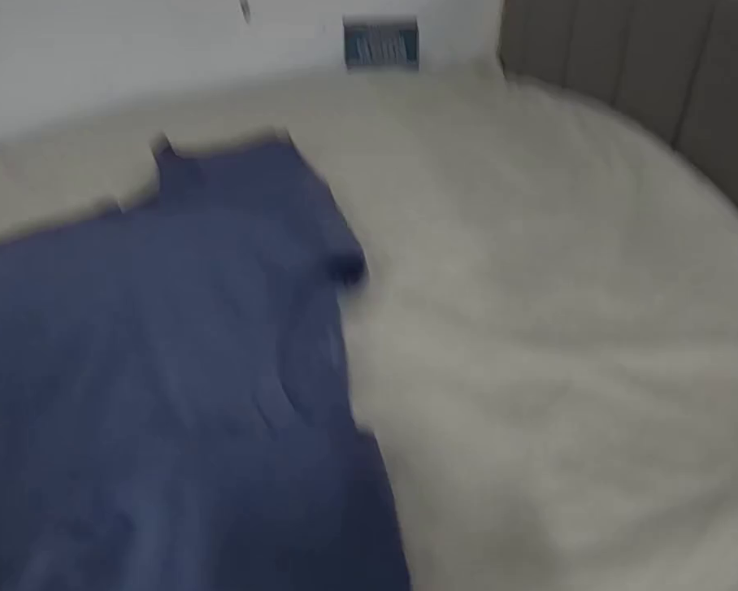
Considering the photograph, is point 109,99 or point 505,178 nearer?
point 505,178

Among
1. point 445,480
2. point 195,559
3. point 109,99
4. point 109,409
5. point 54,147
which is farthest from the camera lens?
point 109,99

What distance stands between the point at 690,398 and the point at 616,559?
0.436ft

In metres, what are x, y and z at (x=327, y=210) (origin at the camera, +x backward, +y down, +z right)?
(-0.409, -0.077, -0.036)

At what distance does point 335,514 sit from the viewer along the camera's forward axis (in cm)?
20.7

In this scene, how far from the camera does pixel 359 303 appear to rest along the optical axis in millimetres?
332

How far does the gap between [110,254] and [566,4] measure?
0.80 metres

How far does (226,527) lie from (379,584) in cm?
8.1

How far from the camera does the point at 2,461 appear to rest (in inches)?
8.96

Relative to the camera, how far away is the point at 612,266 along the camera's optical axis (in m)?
0.36

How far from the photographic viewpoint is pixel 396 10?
3.263 ft

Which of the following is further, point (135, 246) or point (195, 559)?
point (135, 246)

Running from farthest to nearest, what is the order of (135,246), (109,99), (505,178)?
(109,99) → (505,178) → (135,246)

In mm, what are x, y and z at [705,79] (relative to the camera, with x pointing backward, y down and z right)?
(-424, -278, 392)

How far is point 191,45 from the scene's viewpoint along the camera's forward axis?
0.94m

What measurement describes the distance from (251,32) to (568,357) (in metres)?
1.02

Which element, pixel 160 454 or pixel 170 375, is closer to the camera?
pixel 160 454

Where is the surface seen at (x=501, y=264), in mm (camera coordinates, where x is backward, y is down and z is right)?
(-362, -27, 106)

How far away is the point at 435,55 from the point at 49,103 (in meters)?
0.95

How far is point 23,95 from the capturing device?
87.1 cm

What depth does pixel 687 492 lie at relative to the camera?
20.9 cm

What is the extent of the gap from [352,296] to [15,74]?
3.677 ft

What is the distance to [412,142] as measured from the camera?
55.7 centimetres
